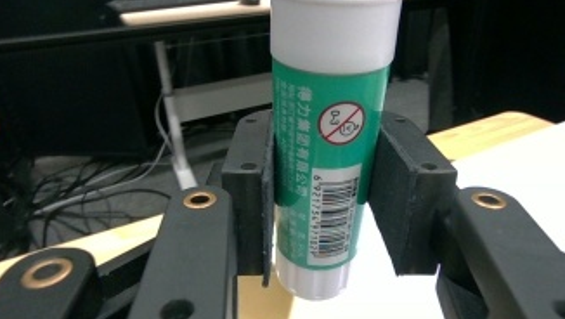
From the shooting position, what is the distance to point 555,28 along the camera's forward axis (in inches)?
41.10

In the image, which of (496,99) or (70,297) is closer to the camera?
(70,297)

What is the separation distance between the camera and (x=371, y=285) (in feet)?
0.989

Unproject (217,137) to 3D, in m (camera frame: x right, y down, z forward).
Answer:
(-0.357, -0.119, 2.096)

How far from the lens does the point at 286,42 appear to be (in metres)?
0.071

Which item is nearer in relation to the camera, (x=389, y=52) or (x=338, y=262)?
(x=389, y=52)

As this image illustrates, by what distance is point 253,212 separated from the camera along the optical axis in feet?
0.246

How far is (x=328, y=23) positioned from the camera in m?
0.066

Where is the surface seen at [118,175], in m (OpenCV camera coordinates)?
(-0.786, 0.080, 1.833)

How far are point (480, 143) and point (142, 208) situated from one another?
1403mm

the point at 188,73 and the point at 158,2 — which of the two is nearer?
the point at 158,2

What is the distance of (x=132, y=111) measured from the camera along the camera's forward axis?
168.4 cm

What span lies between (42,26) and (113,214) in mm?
786

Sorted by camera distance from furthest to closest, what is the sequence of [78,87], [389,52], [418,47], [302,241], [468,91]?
[418,47] > [78,87] > [468,91] > [302,241] > [389,52]

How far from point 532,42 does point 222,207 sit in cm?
136.7

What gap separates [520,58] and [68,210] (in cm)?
182.2

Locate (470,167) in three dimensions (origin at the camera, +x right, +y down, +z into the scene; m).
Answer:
(0.228, 0.010, 0.448)

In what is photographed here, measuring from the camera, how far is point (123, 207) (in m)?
1.629

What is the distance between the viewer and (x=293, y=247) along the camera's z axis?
0.338 ft

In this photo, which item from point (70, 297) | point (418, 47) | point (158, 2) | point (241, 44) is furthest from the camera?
point (418, 47)

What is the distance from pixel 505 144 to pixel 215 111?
1398mm

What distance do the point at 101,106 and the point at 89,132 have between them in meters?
0.158

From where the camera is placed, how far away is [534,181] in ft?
1.358
